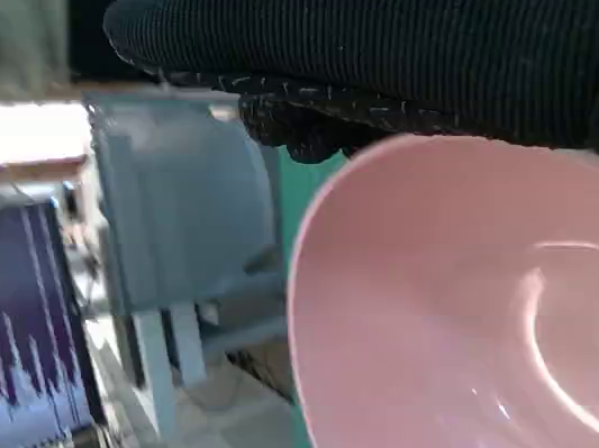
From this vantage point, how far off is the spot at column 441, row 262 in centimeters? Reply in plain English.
The estimated depth of the spot at column 441, row 262 from the camera is 15.8 cm.

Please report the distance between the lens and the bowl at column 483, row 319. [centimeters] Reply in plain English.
Looking through the camera, the bowl at column 483, row 319 is about 16.3 cm away.

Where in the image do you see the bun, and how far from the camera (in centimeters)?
I'd need a view that shows the bun, and this one doesn't.

